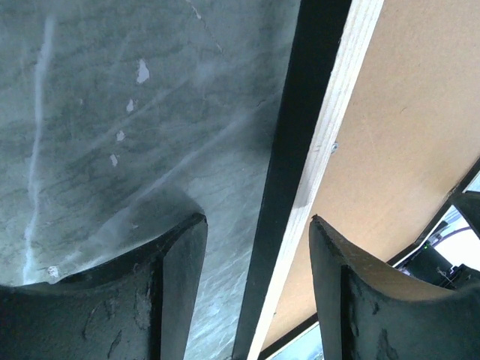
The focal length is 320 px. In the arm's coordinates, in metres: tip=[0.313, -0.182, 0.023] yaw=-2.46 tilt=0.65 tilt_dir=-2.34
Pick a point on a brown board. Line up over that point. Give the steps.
Brown board: at (460, 54)
Going straight down, the gripper lands at: (237, 198)
Offset right in the image: about 0.150 m
Offset up in the image: about 0.036 m
Image right, in the arm's axes = (cos(yaw), sin(yaw)) = (cos(-2.46), sin(-2.46)) = (-0.777, -0.630)
Image up, in the arm's axes = (-sin(yaw), cos(yaw)) = (0.630, -0.777)
Move = offset right * image right + offset up * image up = 0.150 * (-0.777, -0.630) + 0.036 * (0.630, -0.777) = (-0.094, -0.122) m
New position = tip + move = (0.313, -0.182) + (-0.094, -0.122) = (0.219, -0.304) m
Length of the move = sqrt((-0.094)^2 + (-0.122)^2) = 0.154 m
Lined up already (within 0.02 m)? 0.154 >= 0.02, so no
